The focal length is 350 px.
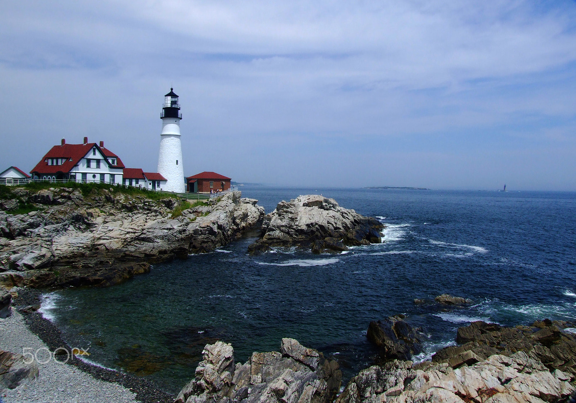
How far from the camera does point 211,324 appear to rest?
23.6m

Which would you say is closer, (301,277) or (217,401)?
(217,401)

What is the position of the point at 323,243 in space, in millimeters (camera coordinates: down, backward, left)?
(5394, -45375, -4514)

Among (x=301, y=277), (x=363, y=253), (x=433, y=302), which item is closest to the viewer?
(x=433, y=302)

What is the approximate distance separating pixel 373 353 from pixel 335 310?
6310 millimetres

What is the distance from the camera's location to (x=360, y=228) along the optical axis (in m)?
53.3

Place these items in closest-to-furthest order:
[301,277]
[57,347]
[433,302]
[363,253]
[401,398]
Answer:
[401,398] → [57,347] → [433,302] → [301,277] → [363,253]

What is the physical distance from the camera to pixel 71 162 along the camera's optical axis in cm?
4712

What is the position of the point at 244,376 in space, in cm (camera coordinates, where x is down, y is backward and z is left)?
(800, -1612, 200)

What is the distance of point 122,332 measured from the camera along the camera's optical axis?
22.1 metres

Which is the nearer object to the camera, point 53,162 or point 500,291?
point 500,291

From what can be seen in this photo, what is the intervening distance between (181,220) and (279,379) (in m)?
32.7

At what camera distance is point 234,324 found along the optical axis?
2373 cm

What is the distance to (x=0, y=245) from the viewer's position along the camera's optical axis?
33250mm

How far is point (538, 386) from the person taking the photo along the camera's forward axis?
1402 centimetres

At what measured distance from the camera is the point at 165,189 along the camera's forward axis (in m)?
57.2

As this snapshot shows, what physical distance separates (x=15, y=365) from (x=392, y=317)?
2077 cm

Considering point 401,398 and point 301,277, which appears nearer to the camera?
point 401,398

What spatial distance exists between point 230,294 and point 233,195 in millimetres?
30611

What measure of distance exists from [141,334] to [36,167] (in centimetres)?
3906

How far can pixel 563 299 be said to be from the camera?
93.6 ft

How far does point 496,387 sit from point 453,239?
45.2 meters

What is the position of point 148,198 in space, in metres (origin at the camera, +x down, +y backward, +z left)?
(-0.36, -47.47, 18.72)
